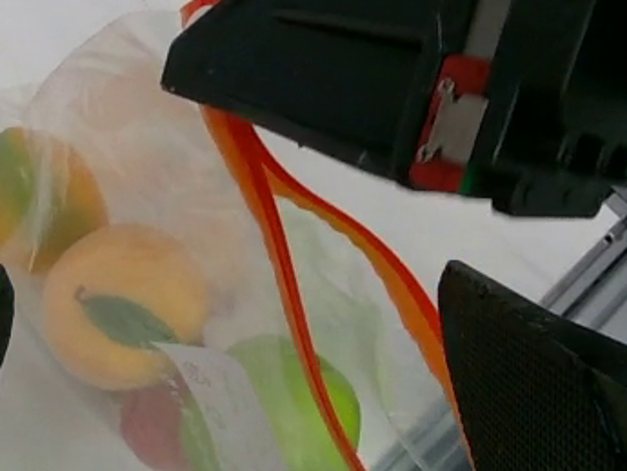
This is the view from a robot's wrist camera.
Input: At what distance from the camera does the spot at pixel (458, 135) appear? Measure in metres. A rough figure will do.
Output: 0.11 m
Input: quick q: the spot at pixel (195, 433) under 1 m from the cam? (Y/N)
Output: Y
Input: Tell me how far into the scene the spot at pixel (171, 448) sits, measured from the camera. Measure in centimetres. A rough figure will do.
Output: 44 cm
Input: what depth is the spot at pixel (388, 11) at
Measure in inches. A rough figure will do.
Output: 5 in
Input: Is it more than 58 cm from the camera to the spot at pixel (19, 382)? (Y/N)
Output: N
